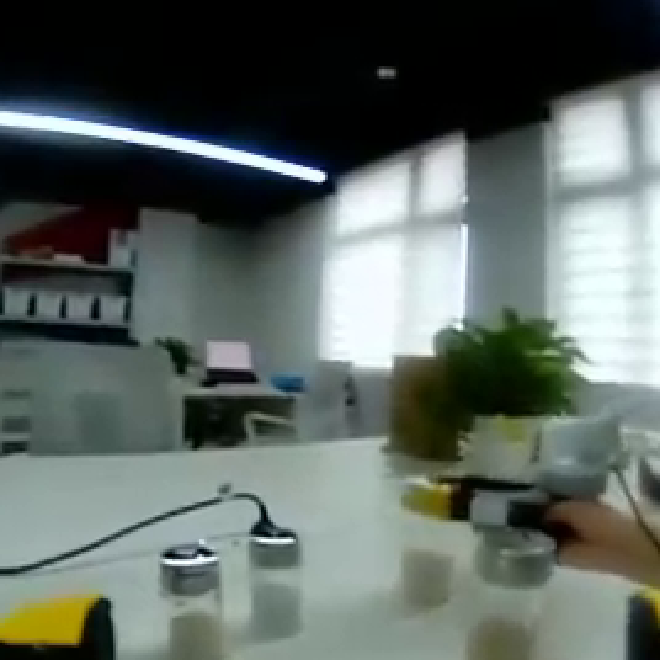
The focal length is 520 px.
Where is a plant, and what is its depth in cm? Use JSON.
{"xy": [515, 368], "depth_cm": 109.1}
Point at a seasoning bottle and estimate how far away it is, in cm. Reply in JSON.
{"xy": [515, 560], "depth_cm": 30.6}
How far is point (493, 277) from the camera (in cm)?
315.4
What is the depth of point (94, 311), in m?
4.49
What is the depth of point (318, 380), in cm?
281.7
